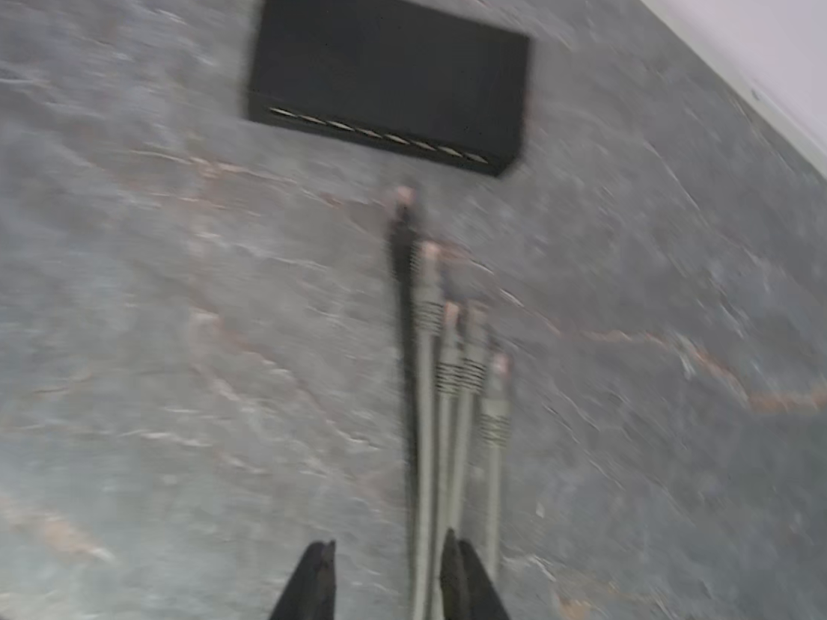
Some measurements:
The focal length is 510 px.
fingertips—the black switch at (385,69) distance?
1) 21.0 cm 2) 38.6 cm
1
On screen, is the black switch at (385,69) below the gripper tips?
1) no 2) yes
1
